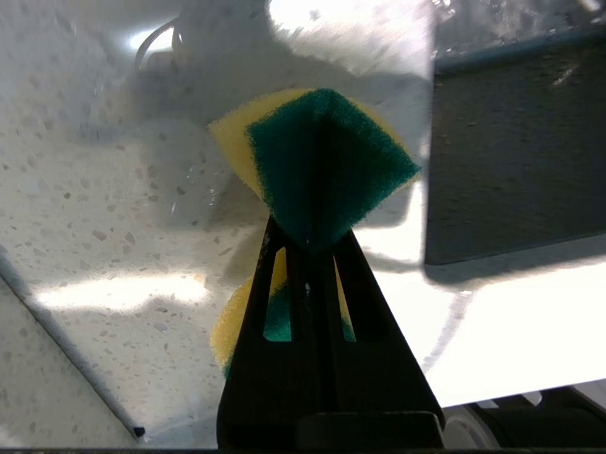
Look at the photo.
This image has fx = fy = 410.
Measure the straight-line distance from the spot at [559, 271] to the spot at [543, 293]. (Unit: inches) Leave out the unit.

0.5

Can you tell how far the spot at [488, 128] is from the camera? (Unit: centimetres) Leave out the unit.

26.7

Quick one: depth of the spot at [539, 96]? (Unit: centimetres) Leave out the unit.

28.5

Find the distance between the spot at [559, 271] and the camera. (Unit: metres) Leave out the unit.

0.188

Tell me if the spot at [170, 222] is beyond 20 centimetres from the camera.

Nope

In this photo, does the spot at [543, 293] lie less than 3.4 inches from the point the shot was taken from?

Nope

